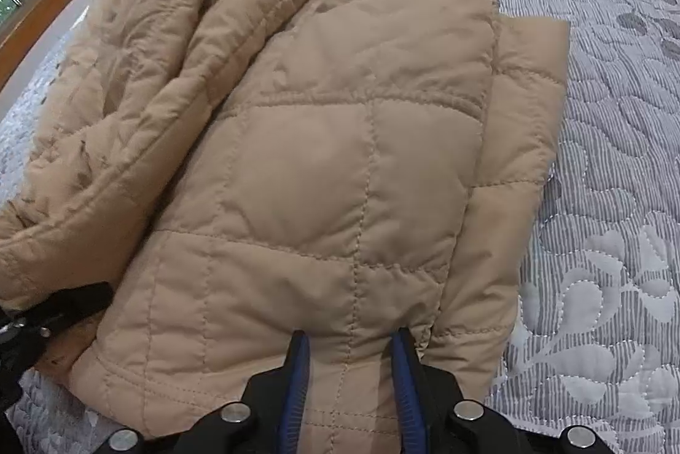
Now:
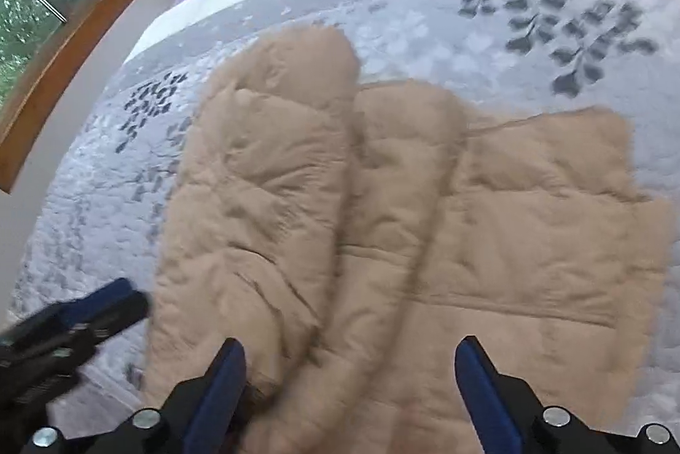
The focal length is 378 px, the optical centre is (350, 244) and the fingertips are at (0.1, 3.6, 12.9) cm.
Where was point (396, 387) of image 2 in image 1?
[188, 208]
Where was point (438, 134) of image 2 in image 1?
out of view
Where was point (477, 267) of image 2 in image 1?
[290, 65]
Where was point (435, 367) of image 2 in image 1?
[227, 175]
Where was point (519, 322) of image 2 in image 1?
[336, 111]
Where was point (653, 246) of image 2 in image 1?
[536, 50]
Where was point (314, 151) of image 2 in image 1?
out of view
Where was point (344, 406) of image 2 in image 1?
[131, 245]
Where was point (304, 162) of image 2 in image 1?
[152, 9]
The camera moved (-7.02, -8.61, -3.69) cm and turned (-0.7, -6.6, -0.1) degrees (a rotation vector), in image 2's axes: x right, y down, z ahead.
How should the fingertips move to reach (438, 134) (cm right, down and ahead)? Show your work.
In image 1: out of view, so can't triangulate
Depth by eye ≈ 18.7 cm
Right of the camera ≈ 4.6 cm
Down from the camera ≈ -5.7 cm
From the fingertips = (right, down, depth) − fingertips = (4.6, -5.7, 18.7) − (0.1, 3.6, 12.9) = (4.5, -9.3, 5.8) cm
Is that point where the fingertips would close? no
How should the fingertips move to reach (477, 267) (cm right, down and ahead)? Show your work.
In image 1: (290, 65)
Lens distortion: significant, but it mostly cancels in the depth
With the camera's turn undone = (290, 65) rotated by (0.7, 6.6, 0.1) degrees = (334, 61)
Disparity in y = 61 − 267 = -206 px
Pixels from centre = 61 − 244 = -183 px
Depth = (focal length × move down − pixels from centre × move ahead) ÷ disparity = (378 × (-8.61) − (-183) × (-3.69)) ÷ (-206) = (-3254.58 − 675.27) ÷ (-206) = -3929.85 ÷ (-206) = 19.1 cm
Right of the camera ≈ 6.7 cm
Down from the camera ≈ 1.2 cm
From the fingertips = (right, down, depth) − fingertips = (6.7, 1.2, 19.1) − (0.1, 3.6, 12.9) = (6.6, -2.4, 6.2) cm
Is that point where the fingertips would close? no
